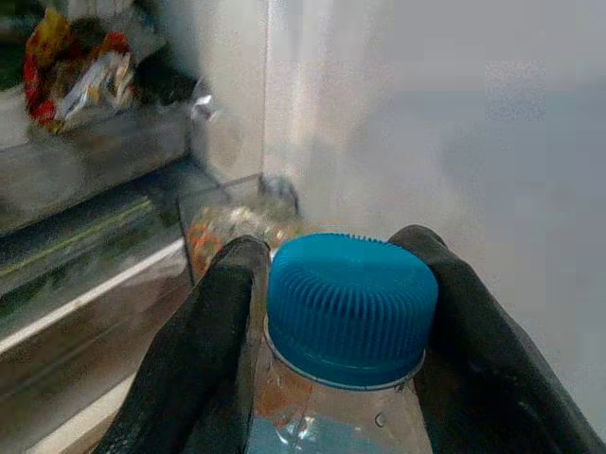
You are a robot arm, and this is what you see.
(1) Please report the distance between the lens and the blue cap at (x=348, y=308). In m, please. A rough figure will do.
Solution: 0.06 metres.
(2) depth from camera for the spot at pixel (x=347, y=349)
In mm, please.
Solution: 64 millimetres.
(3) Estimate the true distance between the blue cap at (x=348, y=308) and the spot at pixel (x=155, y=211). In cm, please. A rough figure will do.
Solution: 48 centimetres.
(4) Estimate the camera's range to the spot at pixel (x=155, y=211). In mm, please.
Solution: 495 millimetres.
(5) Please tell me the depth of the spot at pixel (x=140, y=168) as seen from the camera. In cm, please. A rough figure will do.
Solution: 50 centimetres.
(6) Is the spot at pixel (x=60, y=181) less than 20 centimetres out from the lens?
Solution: No.
